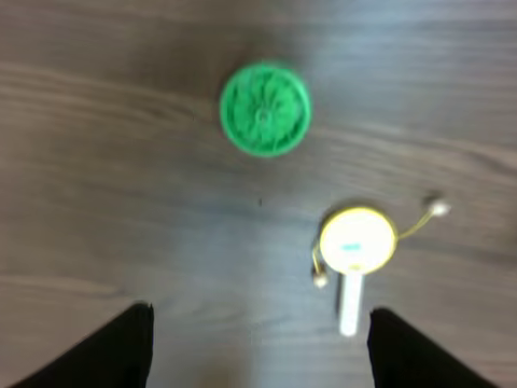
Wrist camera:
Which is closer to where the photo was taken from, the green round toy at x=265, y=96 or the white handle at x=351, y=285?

The green round toy, it seems.

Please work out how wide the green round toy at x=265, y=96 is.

About 1.9 inches across.

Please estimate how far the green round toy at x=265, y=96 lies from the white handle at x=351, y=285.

About 5.8 inches.

